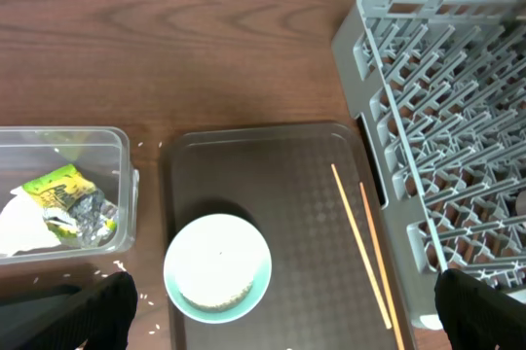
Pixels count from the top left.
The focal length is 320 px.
As viewed by the camera, the gripper fingers sit, relative to the light-blue cup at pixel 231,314, on the right.
In this shot, the vertical image direction of the bowl at pixel 216,223 with respect to the light-blue cup is up.
Direction to move the gripper sideways, away from the bowl at pixel 216,223: right.
